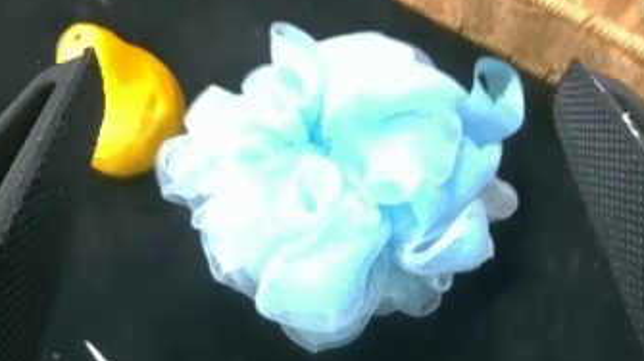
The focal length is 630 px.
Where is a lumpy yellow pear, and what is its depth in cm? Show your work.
Position in the image: (143, 118)
Edge pixels: (102, 28), (151, 167)
Span in pixels = √((151 − 102)² + (167 − 28)²) = 147 px
True span ≈ 7.9 cm
Distance from the camera = focal length × true span / span in pixels = 630 × 7.9 / 147 = 33.9 cm
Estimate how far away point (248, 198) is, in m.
0.256
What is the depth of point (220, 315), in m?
0.321
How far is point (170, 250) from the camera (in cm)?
34.2
